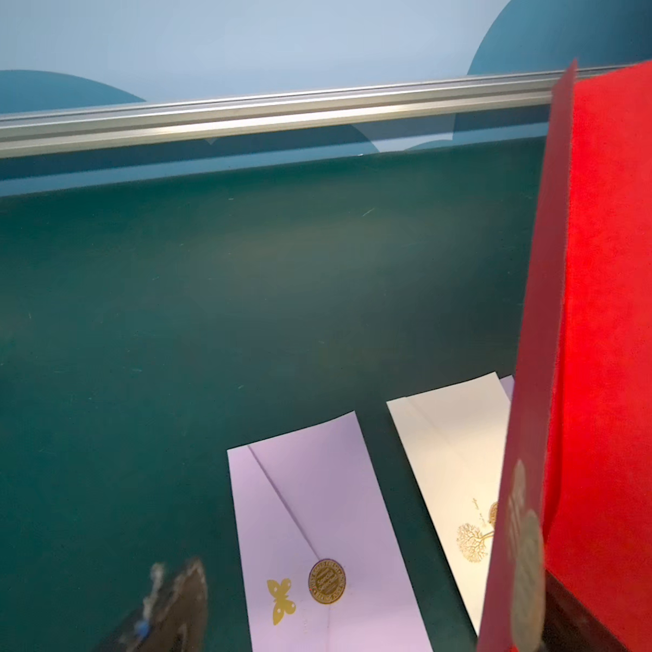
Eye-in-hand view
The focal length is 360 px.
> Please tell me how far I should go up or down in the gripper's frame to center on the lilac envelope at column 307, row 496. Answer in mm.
down by 126 mm
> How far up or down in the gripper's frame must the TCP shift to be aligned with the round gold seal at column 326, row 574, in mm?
down by 150 mm
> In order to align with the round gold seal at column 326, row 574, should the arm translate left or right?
left
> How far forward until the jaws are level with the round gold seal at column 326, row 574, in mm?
98 mm
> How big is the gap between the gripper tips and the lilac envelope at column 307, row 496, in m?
0.191 m
